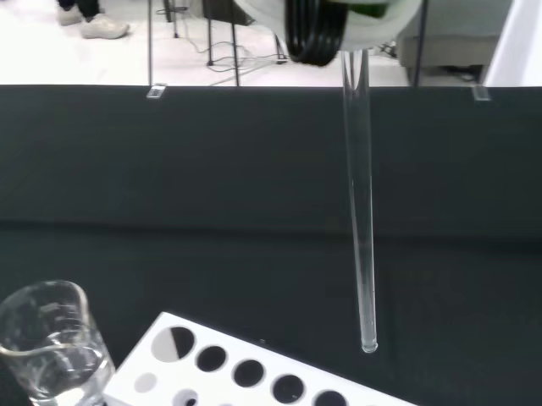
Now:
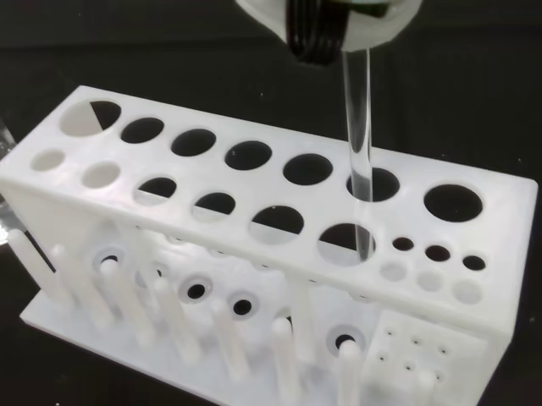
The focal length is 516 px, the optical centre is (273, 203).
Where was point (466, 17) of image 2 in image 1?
[444, 223]
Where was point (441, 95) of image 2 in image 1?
[424, 297]
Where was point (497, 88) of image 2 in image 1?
[467, 294]
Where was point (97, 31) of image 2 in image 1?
[150, 213]
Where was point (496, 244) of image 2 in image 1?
out of view
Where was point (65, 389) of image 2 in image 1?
out of view
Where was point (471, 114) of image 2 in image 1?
[447, 318]
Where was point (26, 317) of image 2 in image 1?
out of view
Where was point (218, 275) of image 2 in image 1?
out of view
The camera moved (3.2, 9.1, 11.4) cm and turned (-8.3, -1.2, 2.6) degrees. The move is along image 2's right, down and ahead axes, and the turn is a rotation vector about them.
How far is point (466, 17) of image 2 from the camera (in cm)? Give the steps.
Same point in image 1: (444, 223)
Lens distortion: small
Corrected for the turn = (444, 223) rotated by (8.3, 1.2, -2.6) degrees = (456, 140)
Disparity in y = 140 - 17 = 123 px
Pixels from centre = 140 - 203 = -63 px
Depth = (focal length * move down - pixels from centre * move ahead) / disparity = (516 * 9.1 - (-63) * 11.4) / 123 = (4695.6 - (-718.2)) / 123 = 5413.8 / 123 = 44.0 cm
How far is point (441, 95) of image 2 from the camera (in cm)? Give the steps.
Same point in image 1: (424, 297)
Lens distortion: small
Corrected for the turn = (424, 297) rotated by (8.3, 1.2, -2.6) degrees = (436, 215)
Disparity in y = 215 - 95 = 120 px
Pixels from centre = 215 - 203 = 12 px
Depth = (focal length * move down - pixels from centre * move ahead) / disparity = (516 * 9.1 - 12 * 11.4) / 120 = (4695.6 - 136.8) / 120 = 4558.8 / 120 = 38.0 cm
